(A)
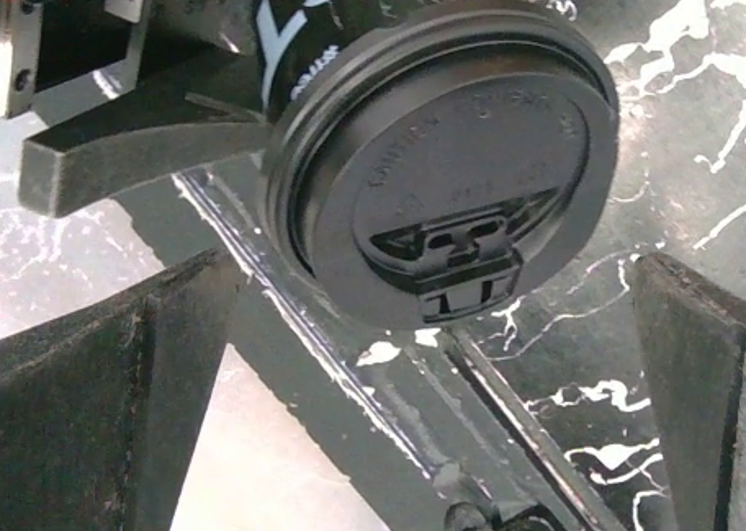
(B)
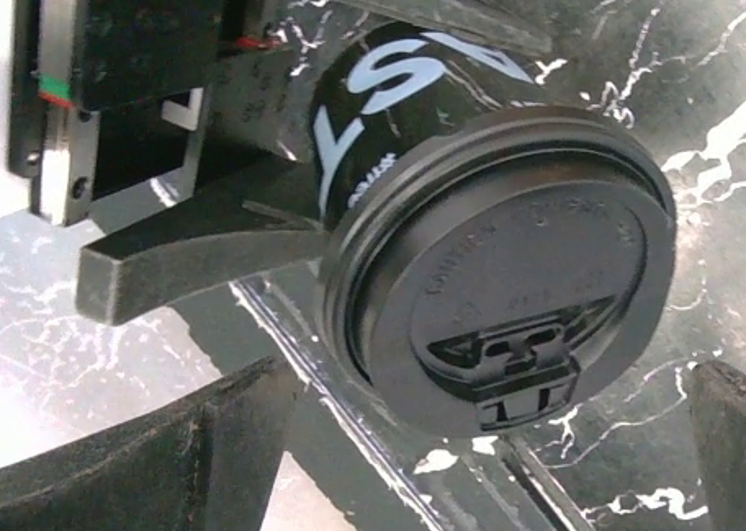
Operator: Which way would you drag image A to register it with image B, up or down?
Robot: down
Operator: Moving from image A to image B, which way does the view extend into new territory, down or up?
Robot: up
